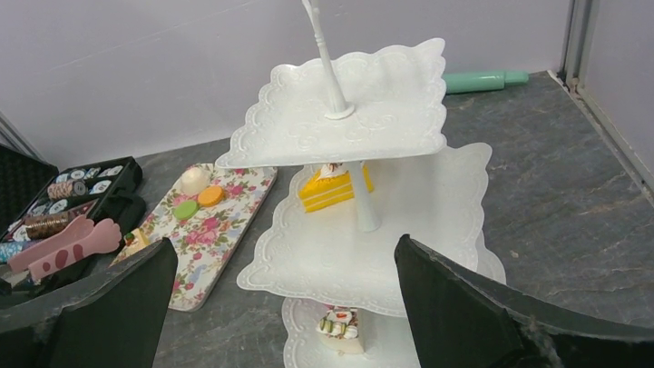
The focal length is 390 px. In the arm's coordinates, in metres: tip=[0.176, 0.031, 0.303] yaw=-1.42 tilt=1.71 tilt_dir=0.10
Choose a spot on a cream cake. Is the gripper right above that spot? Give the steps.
Cream cake: at (340, 323)
Going straight down, the gripper lands: below the image
Gap right in the image ≈ -0.030 m
Gap up in the image ≈ 0.116 m
Image right, in the arm's axes = (cos(yaw), sin(yaw)) = (cos(-1.42), sin(-1.42)) = (0.150, -0.989)
Image up, in the arm's axes = (-sin(yaw), cos(yaw)) = (0.989, 0.150)
Move = gap right · image right + gap up · image up = -0.030 · (0.150, -0.989) + 0.116 · (0.989, 0.150) = (0.110, 0.047) m
Target = tip + move = (0.176, 0.031) + (0.110, 0.047) = (0.286, 0.078) m
Length of the move = √(0.110² + 0.047²) = 0.120 m
Lined up (within 0.02 m)? 0.120 ≥ 0.02, so no
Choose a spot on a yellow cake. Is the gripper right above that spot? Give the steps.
Yellow cake: at (326, 189)
Going straight down, the gripper lands: below the image
Gap right in the image ≈ -0.010 m
Gap up in the image ≈ 0.202 m
Image right, in the arm's axes = (cos(yaw), sin(yaw)) = (cos(-1.42), sin(-1.42)) = (0.150, -0.989)
Image up, in the arm's axes = (-sin(yaw), cos(yaw)) = (0.989, 0.150)
Move = gap right · image right + gap up · image up = -0.010 · (0.150, -0.989) + 0.202 · (0.989, 0.150) = (0.198, 0.040) m
Target = tip + move = (0.176, 0.031) + (0.198, 0.040) = (0.374, 0.071) m
Length of the move = √(0.198² + 0.040²) = 0.202 m
Lined up (within 0.02 m)? 0.202 ≥ 0.02, so no
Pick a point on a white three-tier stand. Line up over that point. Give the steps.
White three-tier stand: at (361, 120)
Going straight down, the gripper lands: below the image
Gap right in the image ≈ 0.041 m
Gap up in the image ≈ 0.141 m
Image right, in the arm's axes = (cos(yaw), sin(yaw)) = (cos(-1.42), sin(-1.42)) = (0.150, -0.989)
Image up, in the arm's axes = (-sin(yaw), cos(yaw)) = (0.989, 0.150)
Move = gap right · image right + gap up · image up = 0.041 · (0.150, -0.989) + 0.141 · (0.989, 0.150) = (0.146, -0.019) m
Target = tip + move = (0.176, 0.031) + (0.146, -0.019) = (0.322, 0.012) m
Length of the move = √(0.146² + (-0.019)²) = 0.147 m
Lined up to begin with (within 0.02 m)? 0.147 ≥ 0.02, so no
